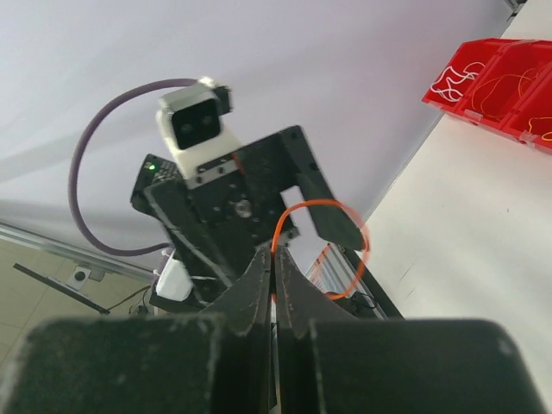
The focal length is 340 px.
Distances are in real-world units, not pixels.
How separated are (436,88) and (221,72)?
1.510 ft

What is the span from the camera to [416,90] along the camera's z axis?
0.816 m

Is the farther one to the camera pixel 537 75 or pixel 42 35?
pixel 42 35

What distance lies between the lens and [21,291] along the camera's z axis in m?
2.648

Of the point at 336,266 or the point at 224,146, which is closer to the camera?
the point at 224,146

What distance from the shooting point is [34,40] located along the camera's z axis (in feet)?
2.035

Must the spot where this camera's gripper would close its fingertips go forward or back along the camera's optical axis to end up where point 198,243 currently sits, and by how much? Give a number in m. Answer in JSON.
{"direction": "forward", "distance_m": 0.094}

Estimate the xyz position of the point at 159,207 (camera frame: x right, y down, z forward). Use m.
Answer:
(-0.087, -0.003, 0.249)

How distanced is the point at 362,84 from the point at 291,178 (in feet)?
1.910

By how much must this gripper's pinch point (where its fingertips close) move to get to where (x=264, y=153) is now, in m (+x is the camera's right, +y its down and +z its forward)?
(-0.010, -0.068, 0.142)

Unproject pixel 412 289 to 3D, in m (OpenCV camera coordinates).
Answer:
(0.269, 0.154, 0.665)

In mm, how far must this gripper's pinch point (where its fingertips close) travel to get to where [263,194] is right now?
146

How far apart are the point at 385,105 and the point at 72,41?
0.680m

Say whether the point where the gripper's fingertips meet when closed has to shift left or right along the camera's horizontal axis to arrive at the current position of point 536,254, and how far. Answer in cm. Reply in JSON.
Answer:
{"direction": "right", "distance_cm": 39.0}

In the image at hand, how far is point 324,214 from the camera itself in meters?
0.277

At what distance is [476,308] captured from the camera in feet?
1.782

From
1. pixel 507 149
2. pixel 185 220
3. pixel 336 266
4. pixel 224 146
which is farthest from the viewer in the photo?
pixel 336 266

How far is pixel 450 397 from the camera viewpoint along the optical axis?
29 millimetres

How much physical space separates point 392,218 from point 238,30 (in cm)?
53.3

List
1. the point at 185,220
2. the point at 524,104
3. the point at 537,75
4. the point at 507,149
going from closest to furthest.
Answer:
the point at 185,220, the point at 524,104, the point at 537,75, the point at 507,149

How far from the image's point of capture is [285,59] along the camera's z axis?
72.3 cm

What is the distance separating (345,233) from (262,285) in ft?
0.565

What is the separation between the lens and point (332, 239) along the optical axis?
282 mm

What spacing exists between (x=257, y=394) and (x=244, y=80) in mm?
738

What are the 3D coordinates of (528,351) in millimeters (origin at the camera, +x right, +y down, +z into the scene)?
(346, 193, 460)

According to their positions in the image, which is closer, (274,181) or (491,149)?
(274,181)

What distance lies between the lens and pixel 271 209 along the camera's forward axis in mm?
297
